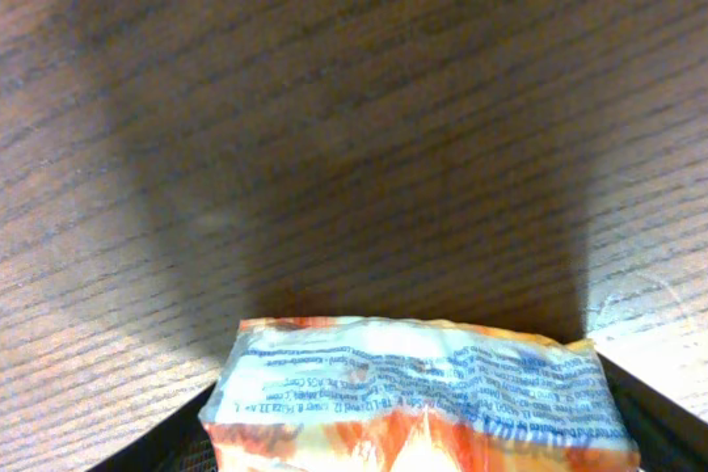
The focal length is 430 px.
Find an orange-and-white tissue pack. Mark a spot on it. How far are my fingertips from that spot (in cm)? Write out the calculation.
Where the fingertips would meet: at (405, 390), depth ≈ 9.5 cm
Orange-and-white tissue pack: at (350, 393), depth ≈ 7.1 cm
Forward = object depth - fingertip depth = 7.1 - 9.5 = -2.4 cm
Right of the fingertips ≈ -0.9 cm
Down from the fingertips ≈ -0.8 cm
Straight-line distance = √(forward² + right² + down²) = √((-2.4)² + (-0.9)² + (-0.8)²) = 2.7 cm
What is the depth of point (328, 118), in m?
0.070
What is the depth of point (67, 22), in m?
0.063
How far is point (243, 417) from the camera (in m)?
0.067
